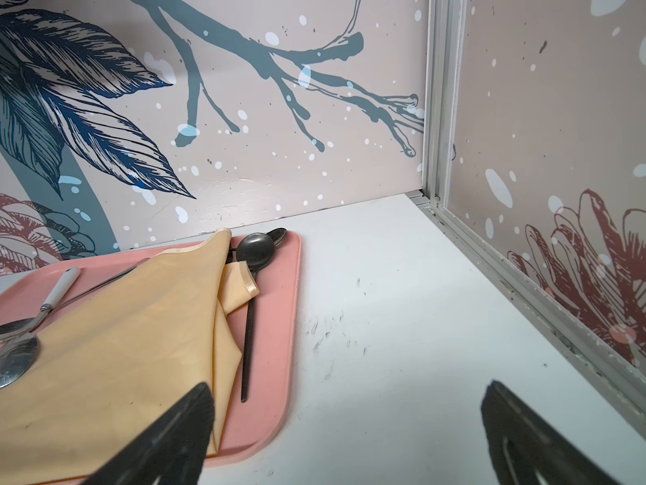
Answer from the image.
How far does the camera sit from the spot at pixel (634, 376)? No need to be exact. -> 21 cm
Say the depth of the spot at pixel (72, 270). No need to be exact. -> 39 cm
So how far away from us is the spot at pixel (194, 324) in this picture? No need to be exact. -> 27 cm
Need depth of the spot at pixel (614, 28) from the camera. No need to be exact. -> 21 cm
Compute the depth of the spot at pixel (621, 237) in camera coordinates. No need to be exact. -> 24 cm
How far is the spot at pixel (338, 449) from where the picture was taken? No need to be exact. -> 18 cm
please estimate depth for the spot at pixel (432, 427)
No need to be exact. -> 19 cm
